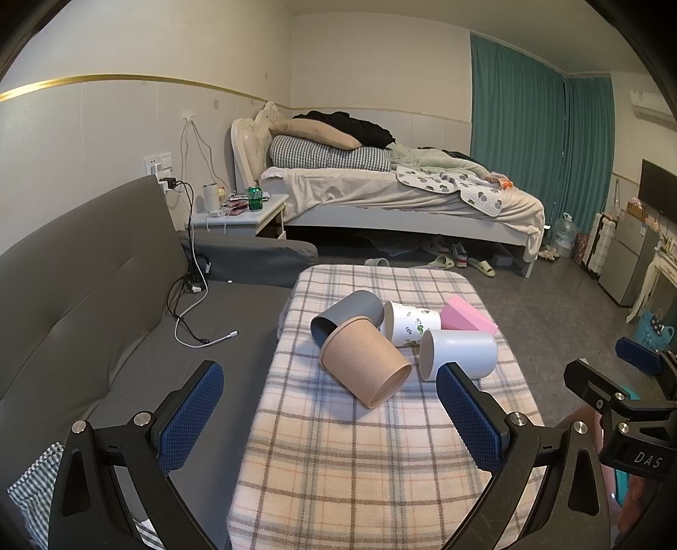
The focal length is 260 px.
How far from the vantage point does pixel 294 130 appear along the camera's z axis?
62.27 inches

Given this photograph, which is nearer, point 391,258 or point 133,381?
point 133,381

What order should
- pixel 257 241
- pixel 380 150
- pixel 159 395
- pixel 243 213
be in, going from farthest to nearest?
pixel 380 150 > pixel 243 213 > pixel 257 241 > pixel 159 395

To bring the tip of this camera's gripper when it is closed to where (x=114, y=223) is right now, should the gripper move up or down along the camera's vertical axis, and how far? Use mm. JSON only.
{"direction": "up", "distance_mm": 228}

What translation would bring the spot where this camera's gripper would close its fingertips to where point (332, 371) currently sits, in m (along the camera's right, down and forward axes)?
(0.005, 0.066, 0.180)

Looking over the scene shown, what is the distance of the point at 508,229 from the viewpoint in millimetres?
1390

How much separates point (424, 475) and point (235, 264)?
0.87 metres

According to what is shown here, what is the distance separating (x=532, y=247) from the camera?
139.1 centimetres

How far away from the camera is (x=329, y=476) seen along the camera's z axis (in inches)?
8.83

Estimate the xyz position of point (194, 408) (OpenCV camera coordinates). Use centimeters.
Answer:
(-4.9, 4.3, 7.9)

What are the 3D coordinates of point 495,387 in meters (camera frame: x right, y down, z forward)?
(0.244, 0.143, 0.305)

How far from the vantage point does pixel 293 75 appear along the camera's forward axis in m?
2.16

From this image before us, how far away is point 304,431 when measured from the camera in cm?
27.1

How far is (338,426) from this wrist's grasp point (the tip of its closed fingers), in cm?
19.5

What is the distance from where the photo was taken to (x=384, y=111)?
7.604 feet

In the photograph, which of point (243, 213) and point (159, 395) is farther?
point (243, 213)

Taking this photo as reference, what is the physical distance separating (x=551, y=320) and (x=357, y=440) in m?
1.60

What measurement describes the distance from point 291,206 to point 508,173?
9.240ft

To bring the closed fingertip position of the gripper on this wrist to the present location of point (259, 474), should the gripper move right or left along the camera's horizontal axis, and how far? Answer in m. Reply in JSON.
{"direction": "left", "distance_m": 0.074}

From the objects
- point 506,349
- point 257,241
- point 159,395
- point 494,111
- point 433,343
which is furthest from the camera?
point 494,111

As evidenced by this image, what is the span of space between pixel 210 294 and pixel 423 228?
4.099 feet

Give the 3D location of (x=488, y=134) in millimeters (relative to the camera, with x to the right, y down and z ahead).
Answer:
(1899, -1846, 2257)

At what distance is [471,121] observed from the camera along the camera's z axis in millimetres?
2211

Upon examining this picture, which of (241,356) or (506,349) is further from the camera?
(241,356)

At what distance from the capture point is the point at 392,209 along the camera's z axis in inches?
57.54

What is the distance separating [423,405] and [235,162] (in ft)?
5.20

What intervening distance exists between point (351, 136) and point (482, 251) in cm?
131.4
